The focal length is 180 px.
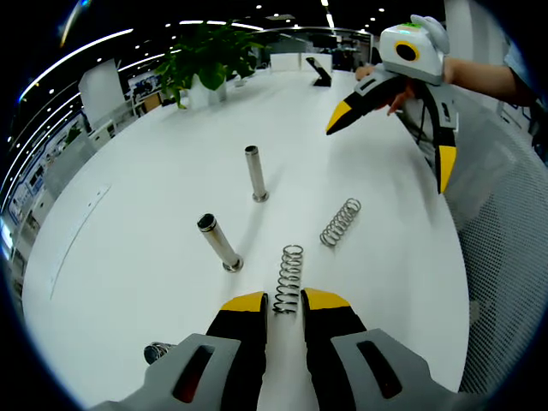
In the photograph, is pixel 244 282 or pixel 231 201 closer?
pixel 244 282

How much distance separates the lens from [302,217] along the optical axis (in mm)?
172

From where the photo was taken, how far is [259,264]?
14.4 cm

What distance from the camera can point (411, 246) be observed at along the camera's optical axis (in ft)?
0.456

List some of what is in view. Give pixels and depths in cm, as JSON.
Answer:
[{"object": "pins", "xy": [218, 243], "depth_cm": 11.1}]

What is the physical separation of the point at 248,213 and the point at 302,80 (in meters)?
0.809

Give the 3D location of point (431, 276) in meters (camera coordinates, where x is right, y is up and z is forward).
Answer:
(0.136, -0.063, 0.115)

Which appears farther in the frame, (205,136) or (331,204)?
(205,136)

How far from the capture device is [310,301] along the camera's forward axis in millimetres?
90

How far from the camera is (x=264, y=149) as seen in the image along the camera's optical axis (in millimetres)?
262

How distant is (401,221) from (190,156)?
1.041 ft

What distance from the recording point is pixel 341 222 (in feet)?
0.509

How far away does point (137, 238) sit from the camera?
0.165 metres

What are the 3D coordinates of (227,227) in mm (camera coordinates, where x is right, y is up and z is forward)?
(-52, -18, 170)

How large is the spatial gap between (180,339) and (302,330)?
0.315ft

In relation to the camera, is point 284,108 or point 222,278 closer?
point 222,278

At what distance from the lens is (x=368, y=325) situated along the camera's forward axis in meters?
0.101

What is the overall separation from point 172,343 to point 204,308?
45 mm
